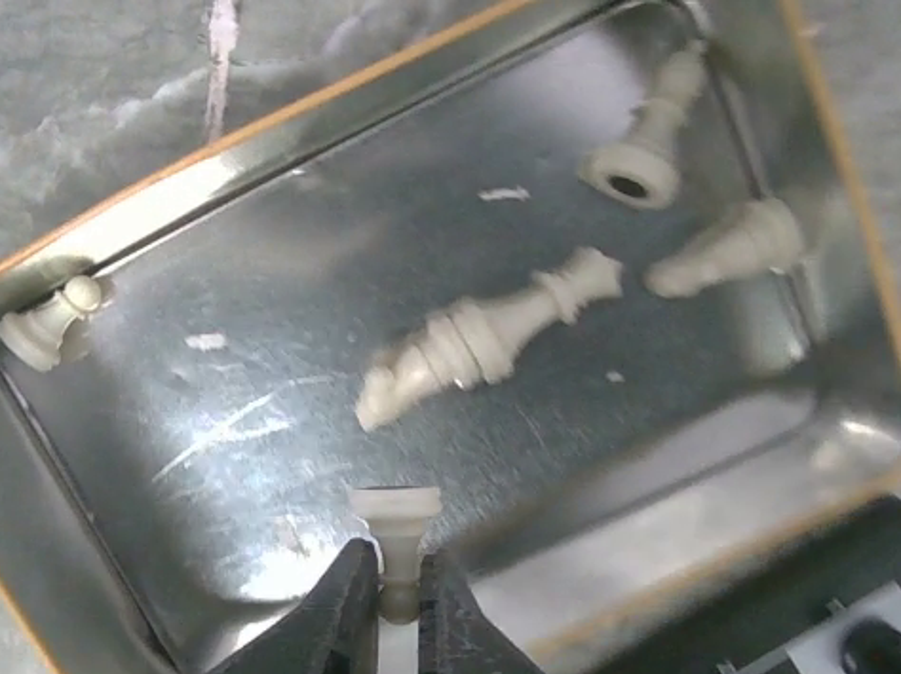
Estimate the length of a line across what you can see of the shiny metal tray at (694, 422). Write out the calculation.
Real span ≈ 19.2 cm
Edges: (9, 597), (854, 183)
Apparent span = sqrt((854 - 9)^2 + (597 - 183)^2) = 941 px
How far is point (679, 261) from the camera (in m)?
0.197
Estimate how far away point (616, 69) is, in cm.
19.1
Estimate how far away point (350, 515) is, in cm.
22.0
